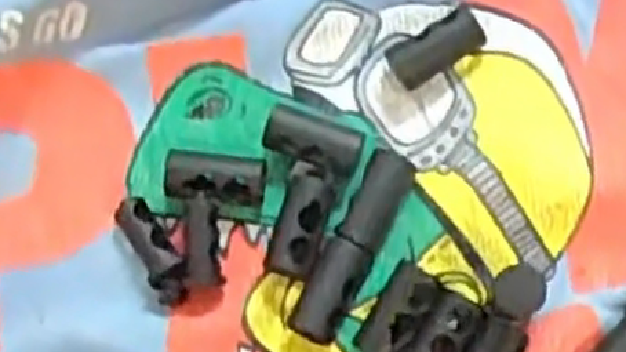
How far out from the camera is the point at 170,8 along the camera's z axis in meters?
0.203

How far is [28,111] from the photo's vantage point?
0.201 metres

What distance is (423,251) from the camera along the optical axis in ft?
0.620

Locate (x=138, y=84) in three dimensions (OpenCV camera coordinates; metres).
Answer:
(-0.033, -0.017, 0.202)

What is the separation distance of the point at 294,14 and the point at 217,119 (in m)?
0.025

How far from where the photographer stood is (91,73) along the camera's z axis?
0.202m

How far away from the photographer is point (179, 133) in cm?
20.1

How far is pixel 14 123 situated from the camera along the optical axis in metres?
0.200

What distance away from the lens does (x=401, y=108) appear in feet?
0.653

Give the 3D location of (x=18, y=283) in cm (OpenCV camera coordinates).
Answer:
(-5.4, 2.0, 19.6)

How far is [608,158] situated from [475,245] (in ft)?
0.097

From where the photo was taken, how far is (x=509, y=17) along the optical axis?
0.198 metres

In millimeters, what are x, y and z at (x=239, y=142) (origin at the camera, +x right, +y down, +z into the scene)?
(-14, -6, 200)

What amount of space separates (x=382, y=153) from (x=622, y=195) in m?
0.044

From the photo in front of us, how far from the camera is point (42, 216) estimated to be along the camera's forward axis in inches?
7.86

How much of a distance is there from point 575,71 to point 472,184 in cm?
3.1
